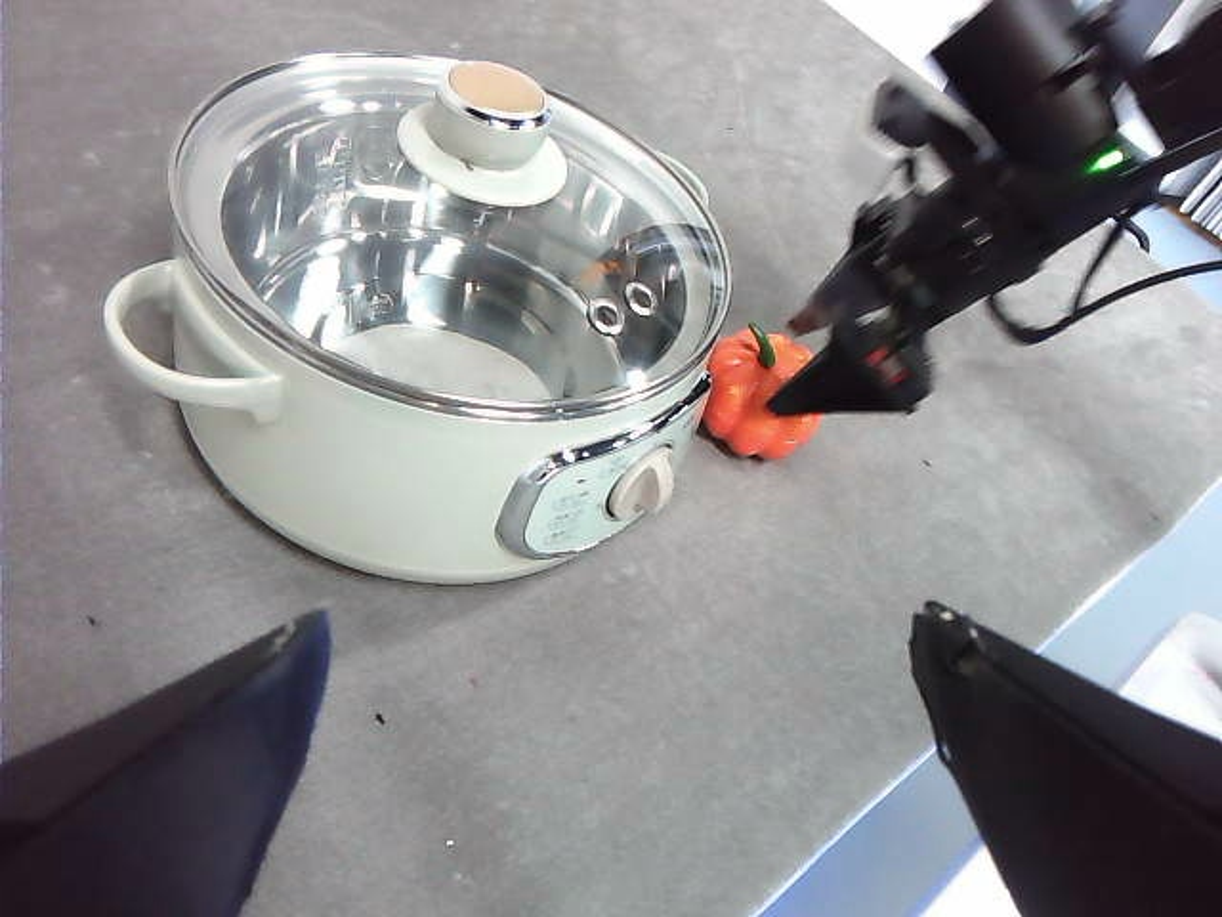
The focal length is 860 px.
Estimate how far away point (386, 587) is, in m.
0.413
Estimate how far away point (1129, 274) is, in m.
0.841
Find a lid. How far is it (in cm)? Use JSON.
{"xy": [447, 285], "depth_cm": 49.4}
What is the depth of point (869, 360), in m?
0.423
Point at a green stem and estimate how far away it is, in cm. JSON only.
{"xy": [760, 339], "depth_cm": 50.3}
